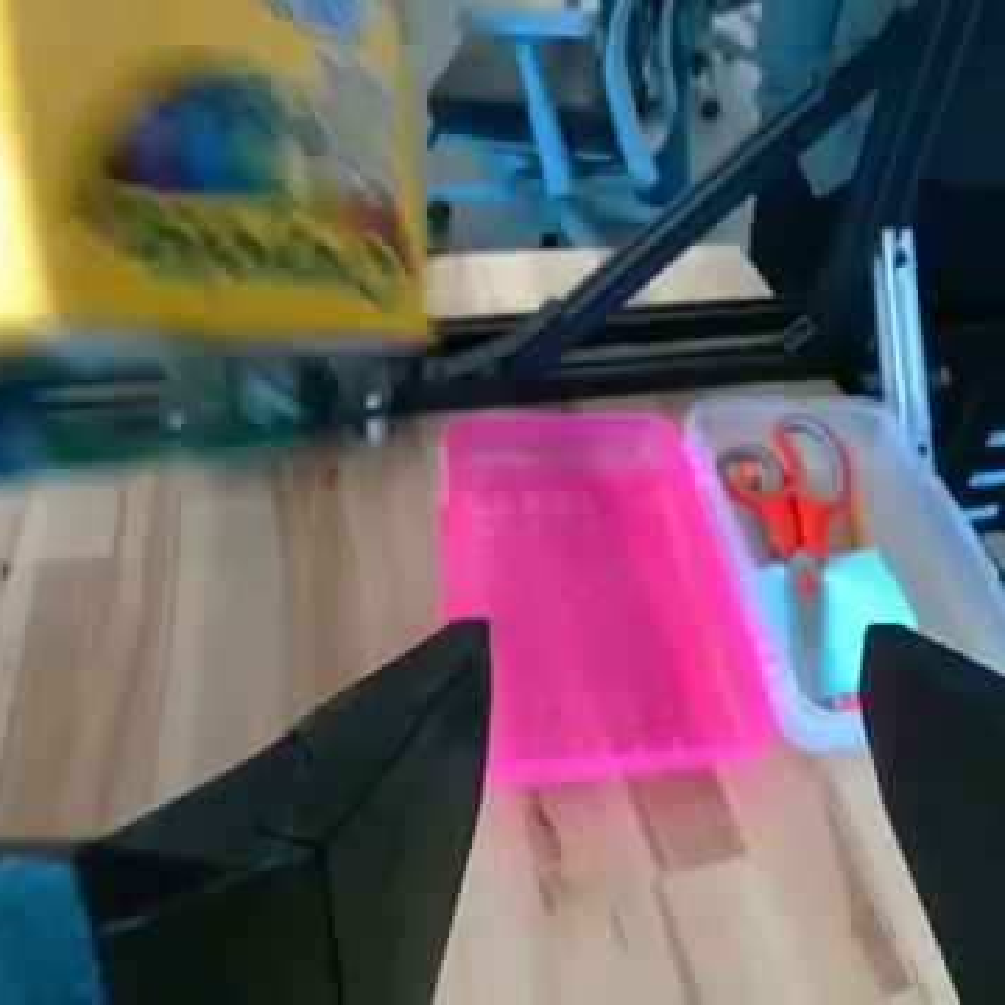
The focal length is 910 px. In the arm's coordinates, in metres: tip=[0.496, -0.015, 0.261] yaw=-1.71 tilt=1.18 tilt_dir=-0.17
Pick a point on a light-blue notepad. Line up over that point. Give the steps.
Light-blue notepad: at (858, 598)
Where the gripper would land: below the image
Error right in the image: about 0.129 m
Error up in the image: about 0.233 m
Image right, in the arm's axes = (cos(yaw), sin(yaw)) = (cos(-1.71), sin(-1.71)) = (-0.139, -0.990)
Image up, in the arm's axes = (-sin(yaw), cos(yaw)) = (0.990, -0.139)
Move = error right * image right + error up * image up = 0.129 * (-0.139, -0.990) + 0.233 * (0.990, -0.139) = (0.213, -0.160) m
Goal = tip + move = (0.496, -0.015) + (0.213, -0.160) = (0.709, -0.175) m
Distance to move = sqrt(0.213^2 + (-0.160)^2) = 0.266 m
Lined up already (within 0.02 m)? 0.266 >= 0.02, so no
